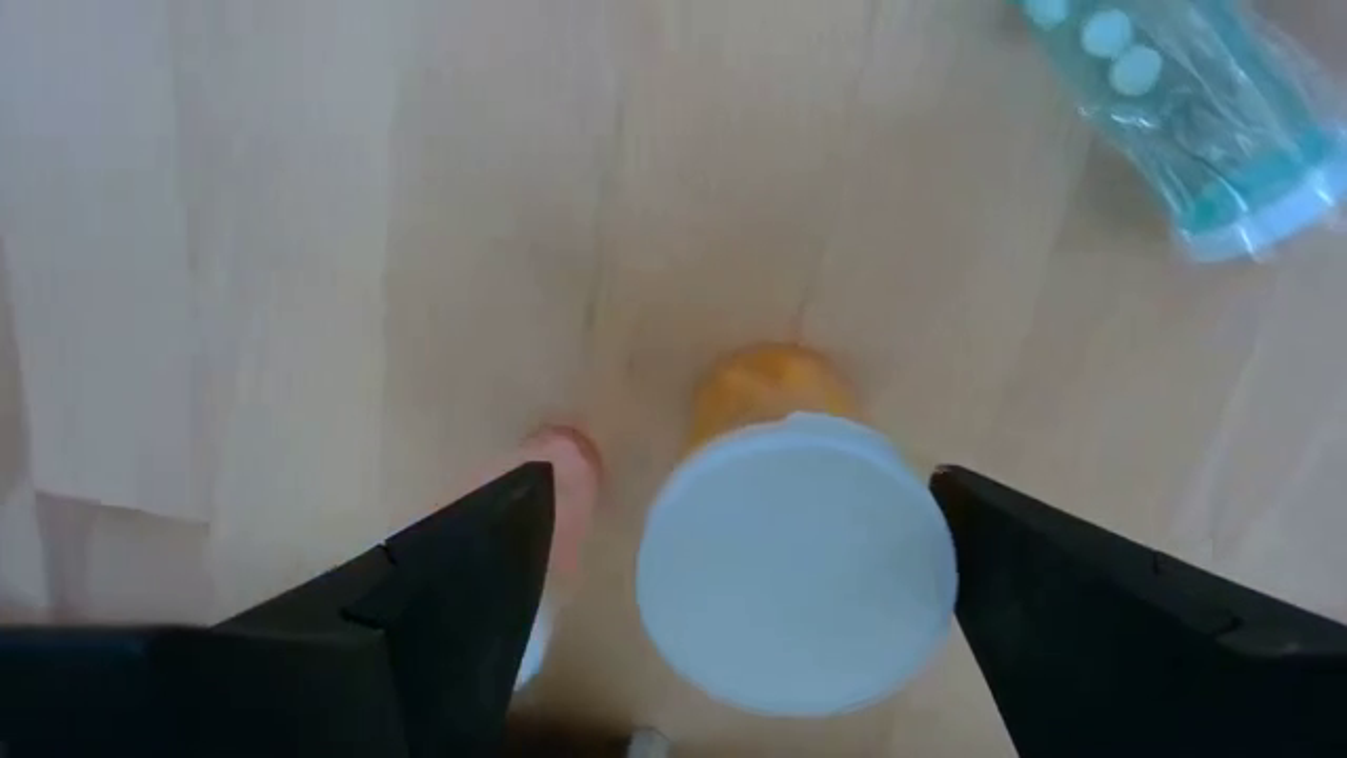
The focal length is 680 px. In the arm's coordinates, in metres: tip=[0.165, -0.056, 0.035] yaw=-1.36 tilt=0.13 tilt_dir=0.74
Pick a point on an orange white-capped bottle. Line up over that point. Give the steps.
Orange white-capped bottle: pixel (790, 556)
Spot straight below the gripper: (742, 505)
Offset right in the picture ≈ 0.006 m
Offset up in the picture ≈ -0.001 m
Picture right, in the arm's axes = (cos(yaw), sin(yaw)) = (cos(-1.36), sin(-1.36)) = (0.209, -0.978)
Picture up, in the arm's axes = (-sin(yaw), cos(yaw)) = (0.978, 0.209)
Move = offset right · picture right + offset up · picture up = 0.006 · (0.209, -0.978) + (-0.001) · (0.978, 0.209) = (0.000, -0.006) m
Goal = tip + move = (0.165, -0.056) + (0.000, -0.006) = (0.165, -0.062) m
Length of the move = √(0.000² + (-0.006)²) = 0.006 m
Already lined up (within 0.02 m)? 0.006 < 0.02, so yes
